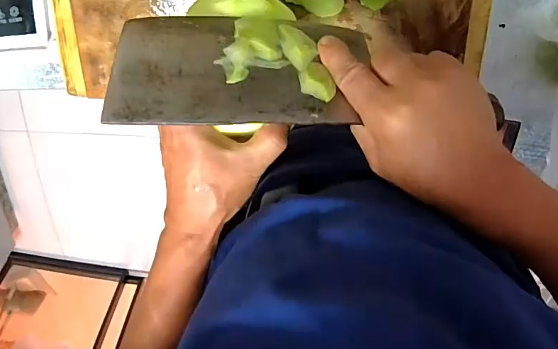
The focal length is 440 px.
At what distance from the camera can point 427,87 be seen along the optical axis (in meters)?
0.256

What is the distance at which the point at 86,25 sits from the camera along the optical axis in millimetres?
439

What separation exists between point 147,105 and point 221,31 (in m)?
0.092

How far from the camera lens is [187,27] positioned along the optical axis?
311 mm

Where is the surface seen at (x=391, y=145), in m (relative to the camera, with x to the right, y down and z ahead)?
(0.072, -0.019, 0.272)

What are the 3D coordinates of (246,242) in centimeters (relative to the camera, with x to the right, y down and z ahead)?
(-2.4, 5.0, 32.1)

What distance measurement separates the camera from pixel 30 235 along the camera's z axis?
1731mm

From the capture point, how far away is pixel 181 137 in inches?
12.87

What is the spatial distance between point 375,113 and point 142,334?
259 mm

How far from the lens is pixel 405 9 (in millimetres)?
421

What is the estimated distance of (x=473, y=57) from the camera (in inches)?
17.37

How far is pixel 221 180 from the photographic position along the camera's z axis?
1.078 ft

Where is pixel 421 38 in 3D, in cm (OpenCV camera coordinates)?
(15.5, -14.7, 43.8)

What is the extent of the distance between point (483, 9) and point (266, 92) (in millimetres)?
288

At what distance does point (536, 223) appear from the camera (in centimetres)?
26.3
